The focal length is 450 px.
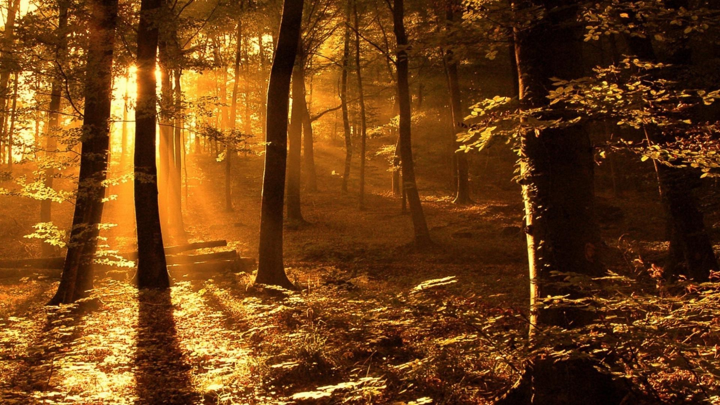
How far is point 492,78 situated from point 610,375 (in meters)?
23.3

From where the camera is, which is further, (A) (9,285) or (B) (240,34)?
(B) (240,34)

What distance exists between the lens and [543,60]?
14.2 feet

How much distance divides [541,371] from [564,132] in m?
2.27

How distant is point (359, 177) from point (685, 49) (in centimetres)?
2781

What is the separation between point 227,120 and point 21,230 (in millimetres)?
20890

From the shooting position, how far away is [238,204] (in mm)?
28656

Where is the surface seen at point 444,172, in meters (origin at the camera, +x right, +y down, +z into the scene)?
(6.39, -2.24, 34.12)

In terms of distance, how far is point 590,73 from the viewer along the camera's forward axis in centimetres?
1242

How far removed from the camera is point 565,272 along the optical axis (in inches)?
143

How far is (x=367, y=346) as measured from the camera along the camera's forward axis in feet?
22.0

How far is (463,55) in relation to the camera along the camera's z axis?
4883 millimetres

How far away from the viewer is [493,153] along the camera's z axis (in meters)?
32.9

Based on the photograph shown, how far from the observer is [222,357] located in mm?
6609

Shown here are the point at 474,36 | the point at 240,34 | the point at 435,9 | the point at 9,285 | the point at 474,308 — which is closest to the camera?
the point at 474,36

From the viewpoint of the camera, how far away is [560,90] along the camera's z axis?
378 cm

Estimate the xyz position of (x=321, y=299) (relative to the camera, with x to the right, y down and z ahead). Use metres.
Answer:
(-0.63, 1.61, 7.55)

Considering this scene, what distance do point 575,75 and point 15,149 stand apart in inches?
464

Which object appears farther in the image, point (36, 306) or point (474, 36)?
point (36, 306)

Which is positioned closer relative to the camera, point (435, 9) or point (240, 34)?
point (435, 9)

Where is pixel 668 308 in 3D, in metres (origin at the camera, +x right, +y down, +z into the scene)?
(2.69, 0.93, 3.96)

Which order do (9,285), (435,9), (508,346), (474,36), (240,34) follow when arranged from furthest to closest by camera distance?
(240,34) → (435,9) → (9,285) → (474,36) → (508,346)

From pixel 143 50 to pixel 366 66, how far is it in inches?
640
